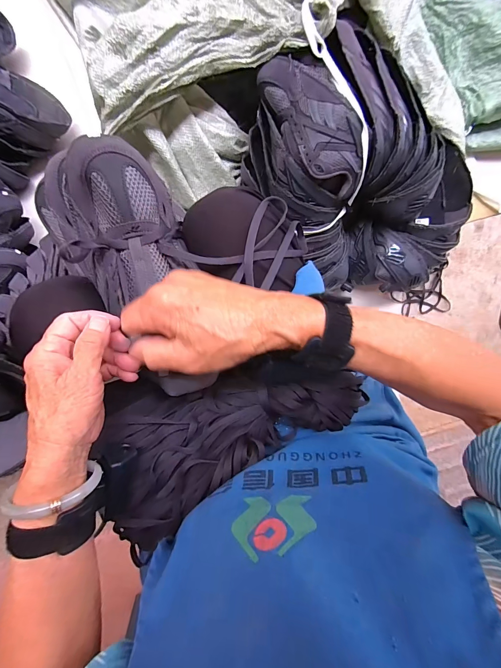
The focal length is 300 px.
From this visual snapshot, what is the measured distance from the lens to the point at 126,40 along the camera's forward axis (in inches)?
18.98

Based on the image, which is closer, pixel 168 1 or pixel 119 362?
pixel 119 362

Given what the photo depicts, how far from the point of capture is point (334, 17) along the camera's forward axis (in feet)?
1.40

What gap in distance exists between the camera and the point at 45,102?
2.020ft

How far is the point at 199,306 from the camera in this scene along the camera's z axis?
0.629 ft

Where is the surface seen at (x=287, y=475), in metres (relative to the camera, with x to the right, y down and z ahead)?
(0.035, 0.132, 0.280)

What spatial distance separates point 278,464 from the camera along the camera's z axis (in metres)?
0.29

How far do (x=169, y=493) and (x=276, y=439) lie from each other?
0.12 meters

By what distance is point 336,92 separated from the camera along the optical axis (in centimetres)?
46.4

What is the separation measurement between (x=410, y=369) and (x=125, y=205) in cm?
26.3

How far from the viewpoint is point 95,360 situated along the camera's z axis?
0.760 feet

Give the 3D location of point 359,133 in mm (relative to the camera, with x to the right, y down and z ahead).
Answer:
(170, -313, 468)

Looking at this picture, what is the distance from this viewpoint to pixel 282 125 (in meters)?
0.51

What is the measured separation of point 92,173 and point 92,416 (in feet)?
0.65

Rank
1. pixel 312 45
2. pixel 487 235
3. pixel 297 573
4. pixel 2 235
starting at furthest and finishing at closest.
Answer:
1. pixel 487 235
2. pixel 2 235
3. pixel 312 45
4. pixel 297 573

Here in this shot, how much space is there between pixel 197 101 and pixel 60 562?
2.263ft

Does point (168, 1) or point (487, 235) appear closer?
point (168, 1)

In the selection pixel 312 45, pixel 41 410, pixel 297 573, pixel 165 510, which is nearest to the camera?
pixel 297 573

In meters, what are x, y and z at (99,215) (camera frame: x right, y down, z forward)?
(-0.135, -0.107, 0.269)

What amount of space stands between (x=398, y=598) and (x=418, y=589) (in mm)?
13

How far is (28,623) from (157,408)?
7.09 inches

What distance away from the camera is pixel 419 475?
333 mm

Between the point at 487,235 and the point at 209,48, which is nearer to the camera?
the point at 209,48
